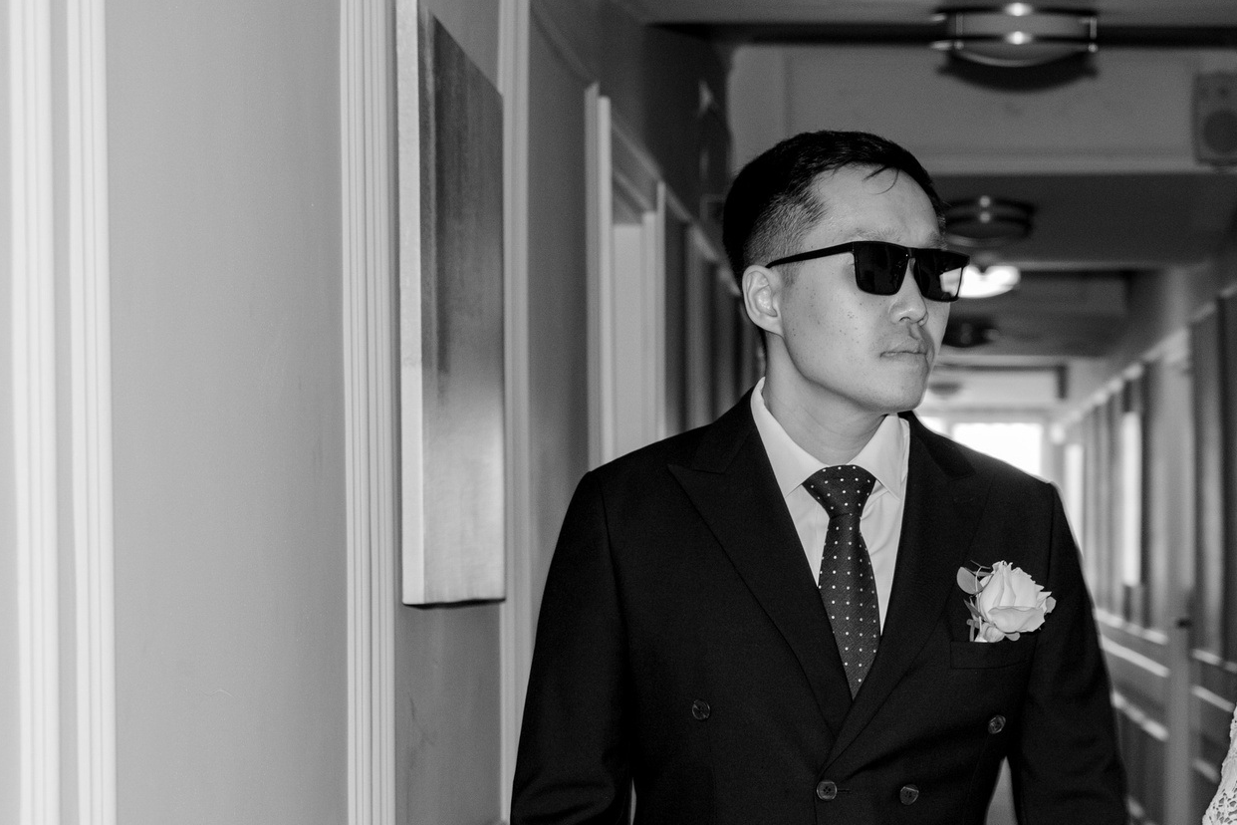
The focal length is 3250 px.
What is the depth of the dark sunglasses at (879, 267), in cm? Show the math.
Endpoints: (765, 262), (962, 284)
True span: about 17.4 cm
Span in the image = sqrt((962 - 765)^2 + (284 - 262)^2) = 198 px
Depth = focal length * true span / span in the image = 3250 * 17.4 / 198 = 285.6 cm
